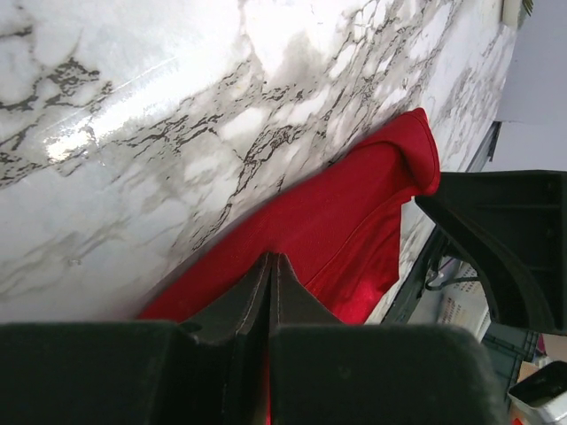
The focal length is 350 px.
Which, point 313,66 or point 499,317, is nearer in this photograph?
point 313,66

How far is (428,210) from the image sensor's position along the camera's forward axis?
0.860 ft

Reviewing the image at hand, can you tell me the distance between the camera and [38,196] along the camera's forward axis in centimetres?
7.4

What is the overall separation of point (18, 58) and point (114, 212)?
38mm

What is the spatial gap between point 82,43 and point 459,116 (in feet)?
1.350

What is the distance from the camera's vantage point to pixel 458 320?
0.853 m

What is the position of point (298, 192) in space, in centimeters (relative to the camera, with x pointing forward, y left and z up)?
(15.3, -0.5, 1.1)

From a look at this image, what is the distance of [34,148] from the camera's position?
71 mm

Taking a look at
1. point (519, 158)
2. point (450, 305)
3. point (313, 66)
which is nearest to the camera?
point (313, 66)

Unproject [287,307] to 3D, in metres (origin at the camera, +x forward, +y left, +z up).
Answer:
(0.086, 0.000, -0.022)

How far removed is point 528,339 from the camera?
7.299ft

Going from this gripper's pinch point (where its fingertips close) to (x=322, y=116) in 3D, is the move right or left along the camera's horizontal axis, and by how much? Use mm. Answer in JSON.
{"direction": "right", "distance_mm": 23}

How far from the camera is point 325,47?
142 millimetres

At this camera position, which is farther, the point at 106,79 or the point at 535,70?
the point at 535,70

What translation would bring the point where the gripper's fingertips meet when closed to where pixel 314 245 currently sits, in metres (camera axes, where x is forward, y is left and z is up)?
(0.025, -0.021, 0.004)

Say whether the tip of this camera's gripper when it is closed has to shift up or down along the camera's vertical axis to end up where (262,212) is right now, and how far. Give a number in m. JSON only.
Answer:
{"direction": "up", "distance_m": 0.020}

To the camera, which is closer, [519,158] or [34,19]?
[34,19]

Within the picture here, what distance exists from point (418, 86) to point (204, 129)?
0.200 meters

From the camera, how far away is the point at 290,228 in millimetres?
152

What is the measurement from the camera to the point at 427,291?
621 mm

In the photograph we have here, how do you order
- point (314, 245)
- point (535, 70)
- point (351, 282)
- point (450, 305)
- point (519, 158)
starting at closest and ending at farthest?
1. point (314, 245)
2. point (351, 282)
3. point (535, 70)
4. point (519, 158)
5. point (450, 305)

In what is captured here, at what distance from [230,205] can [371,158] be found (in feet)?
0.324

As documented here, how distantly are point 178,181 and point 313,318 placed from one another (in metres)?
0.056

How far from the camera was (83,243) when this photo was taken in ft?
0.280

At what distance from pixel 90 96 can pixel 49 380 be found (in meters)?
0.066

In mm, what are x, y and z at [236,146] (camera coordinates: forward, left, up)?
(118, 17, 24)

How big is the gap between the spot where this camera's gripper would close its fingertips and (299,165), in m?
0.044
